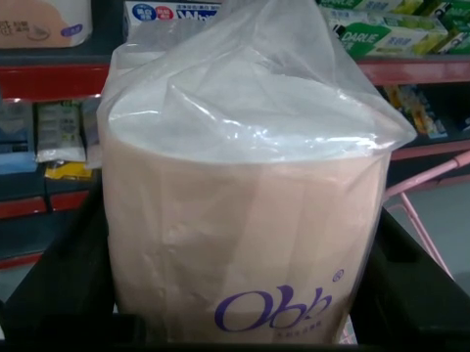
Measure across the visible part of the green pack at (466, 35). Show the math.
Physical span ≈ 5.9 cm
Edge pixels: (466, 20), (466, 53)
Span in the image = 53 - 20 = 33 px
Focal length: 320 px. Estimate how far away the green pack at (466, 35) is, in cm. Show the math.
Distance = focal length * physical span / span in the image = 320 * 5.9 / 33 = 57.2 cm
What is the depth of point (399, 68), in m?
0.526
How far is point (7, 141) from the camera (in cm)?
68.0
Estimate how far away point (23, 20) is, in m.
0.314
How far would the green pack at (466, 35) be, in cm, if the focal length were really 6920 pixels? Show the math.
Distance = focal length * physical span / span in the image = 6920 * 5.9 / 33 = 1237.2 cm
